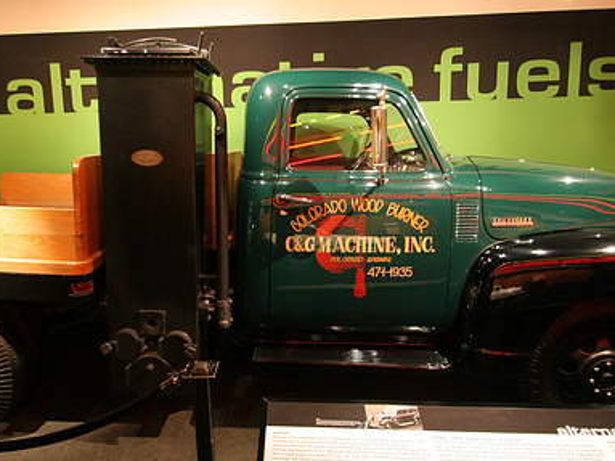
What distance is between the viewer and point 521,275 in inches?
89.7

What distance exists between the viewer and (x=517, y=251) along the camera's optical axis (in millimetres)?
2351

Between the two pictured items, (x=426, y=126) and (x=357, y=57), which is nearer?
(x=426, y=126)

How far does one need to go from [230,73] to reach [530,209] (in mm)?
2551

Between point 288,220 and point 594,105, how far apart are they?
310 centimetres

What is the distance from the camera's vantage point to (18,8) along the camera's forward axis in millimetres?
3836

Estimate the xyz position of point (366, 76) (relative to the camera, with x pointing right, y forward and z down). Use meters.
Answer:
(0.30, 2.45, -0.79)

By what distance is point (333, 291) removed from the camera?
2.42 metres

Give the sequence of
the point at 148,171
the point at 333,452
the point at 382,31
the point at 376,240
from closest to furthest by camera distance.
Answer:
the point at 333,452, the point at 148,171, the point at 376,240, the point at 382,31

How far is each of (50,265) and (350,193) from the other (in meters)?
1.43

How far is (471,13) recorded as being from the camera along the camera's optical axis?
3.86m

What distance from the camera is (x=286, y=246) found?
2.35 meters

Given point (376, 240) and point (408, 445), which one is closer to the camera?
point (408, 445)

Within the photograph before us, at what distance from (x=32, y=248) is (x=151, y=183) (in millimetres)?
625

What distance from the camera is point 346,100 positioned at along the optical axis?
2439 millimetres

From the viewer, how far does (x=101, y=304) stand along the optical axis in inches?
88.4

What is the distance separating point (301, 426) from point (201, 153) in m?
1.31

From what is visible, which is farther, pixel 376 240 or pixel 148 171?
pixel 376 240

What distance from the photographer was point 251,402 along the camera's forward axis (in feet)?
8.91

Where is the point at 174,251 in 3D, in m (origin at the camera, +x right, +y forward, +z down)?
(-0.60, 2.08, 0.09)

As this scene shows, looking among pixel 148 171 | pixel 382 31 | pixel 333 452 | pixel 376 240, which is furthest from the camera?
pixel 382 31

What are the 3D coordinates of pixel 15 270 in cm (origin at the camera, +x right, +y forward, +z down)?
(-132, 205, 18)

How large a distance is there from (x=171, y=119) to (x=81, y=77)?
253 centimetres
